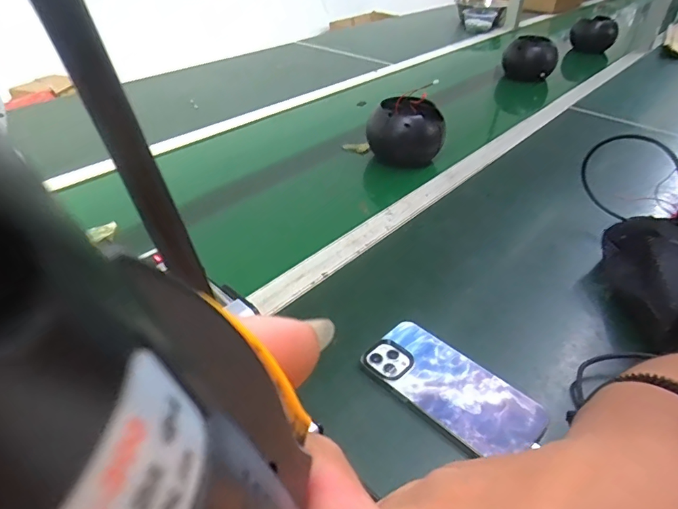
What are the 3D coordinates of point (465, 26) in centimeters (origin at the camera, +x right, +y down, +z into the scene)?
(40.9, -73.5, 150.3)

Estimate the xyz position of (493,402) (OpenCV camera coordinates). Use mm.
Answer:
(137, 131, 412)

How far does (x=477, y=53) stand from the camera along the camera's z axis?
1515mm

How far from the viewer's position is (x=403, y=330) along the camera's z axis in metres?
0.48

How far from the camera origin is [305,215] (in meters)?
0.94

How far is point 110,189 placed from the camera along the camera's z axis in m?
1.00

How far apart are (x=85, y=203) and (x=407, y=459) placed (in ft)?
2.91

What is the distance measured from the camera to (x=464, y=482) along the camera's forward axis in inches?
7.44

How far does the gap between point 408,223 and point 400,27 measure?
131.2 centimetres

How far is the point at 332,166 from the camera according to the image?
872mm

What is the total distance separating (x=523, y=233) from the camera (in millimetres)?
631

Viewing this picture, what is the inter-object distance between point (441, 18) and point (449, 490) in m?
1.65

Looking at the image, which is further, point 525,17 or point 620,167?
point 525,17

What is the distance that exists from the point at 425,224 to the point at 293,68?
926 mm

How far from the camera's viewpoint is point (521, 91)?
1095 mm

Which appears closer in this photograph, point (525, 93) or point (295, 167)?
point (295, 167)

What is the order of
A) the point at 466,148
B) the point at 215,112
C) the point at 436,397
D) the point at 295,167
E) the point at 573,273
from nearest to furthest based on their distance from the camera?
1. the point at 436,397
2. the point at 573,273
3. the point at 295,167
4. the point at 215,112
5. the point at 466,148

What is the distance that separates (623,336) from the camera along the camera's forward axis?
1.559 feet

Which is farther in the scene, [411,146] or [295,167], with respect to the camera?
[295,167]

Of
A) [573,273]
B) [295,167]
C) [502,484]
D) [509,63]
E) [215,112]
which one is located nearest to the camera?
[502,484]

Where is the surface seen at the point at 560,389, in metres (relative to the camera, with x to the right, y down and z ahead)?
(0.207, 0.126, 0.436)

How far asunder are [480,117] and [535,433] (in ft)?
4.60

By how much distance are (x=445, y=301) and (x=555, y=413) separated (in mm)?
162
